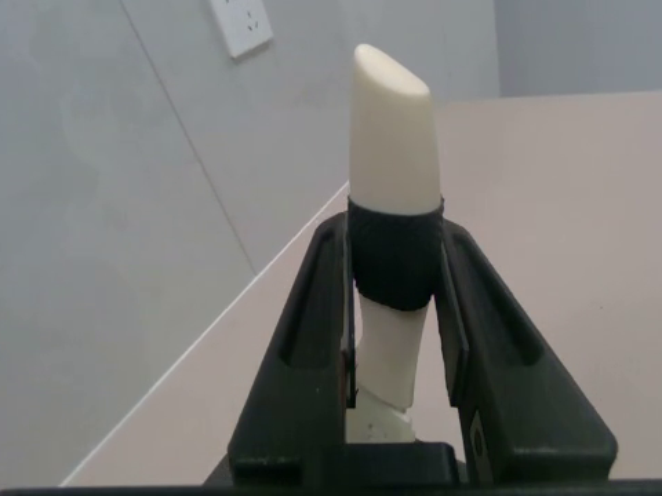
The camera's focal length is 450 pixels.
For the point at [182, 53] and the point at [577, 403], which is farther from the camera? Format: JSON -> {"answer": "point at [182, 53]"}
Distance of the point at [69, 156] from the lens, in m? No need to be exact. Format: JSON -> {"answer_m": 0.41}
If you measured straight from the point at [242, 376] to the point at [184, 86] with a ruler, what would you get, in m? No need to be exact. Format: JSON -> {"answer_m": 0.32}
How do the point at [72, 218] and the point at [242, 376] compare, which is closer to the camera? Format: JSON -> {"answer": "point at [72, 218]"}
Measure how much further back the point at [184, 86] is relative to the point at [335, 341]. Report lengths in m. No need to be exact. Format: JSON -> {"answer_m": 0.42}
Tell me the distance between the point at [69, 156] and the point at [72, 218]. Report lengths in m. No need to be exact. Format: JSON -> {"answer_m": 0.06}
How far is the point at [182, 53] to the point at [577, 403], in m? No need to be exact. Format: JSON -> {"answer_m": 0.52}
